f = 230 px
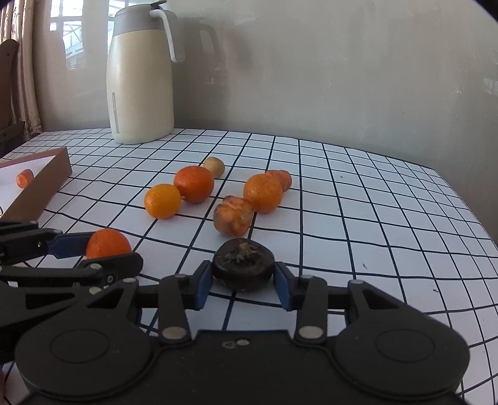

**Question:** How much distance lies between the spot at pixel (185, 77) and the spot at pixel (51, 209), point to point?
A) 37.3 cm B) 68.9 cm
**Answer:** A

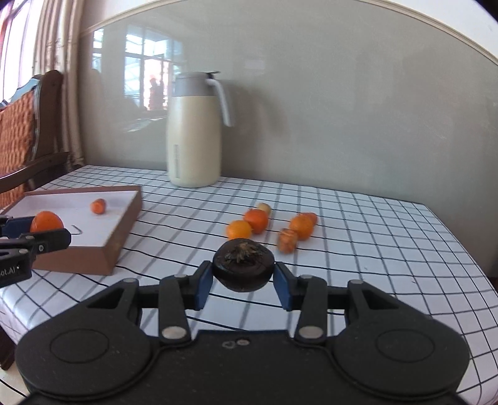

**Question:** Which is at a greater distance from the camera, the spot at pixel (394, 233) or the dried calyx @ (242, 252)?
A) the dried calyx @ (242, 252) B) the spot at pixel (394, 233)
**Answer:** B

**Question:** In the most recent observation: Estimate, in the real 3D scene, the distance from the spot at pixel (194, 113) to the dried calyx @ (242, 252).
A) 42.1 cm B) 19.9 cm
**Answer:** A

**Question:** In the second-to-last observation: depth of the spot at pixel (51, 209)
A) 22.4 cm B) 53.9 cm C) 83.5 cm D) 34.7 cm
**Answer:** A

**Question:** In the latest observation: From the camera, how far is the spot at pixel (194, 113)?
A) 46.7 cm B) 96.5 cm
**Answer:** A

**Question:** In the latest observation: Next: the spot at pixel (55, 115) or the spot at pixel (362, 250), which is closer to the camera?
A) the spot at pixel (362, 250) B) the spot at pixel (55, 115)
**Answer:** A

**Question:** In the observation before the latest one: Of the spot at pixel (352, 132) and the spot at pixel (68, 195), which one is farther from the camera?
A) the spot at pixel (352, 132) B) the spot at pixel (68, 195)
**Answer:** A

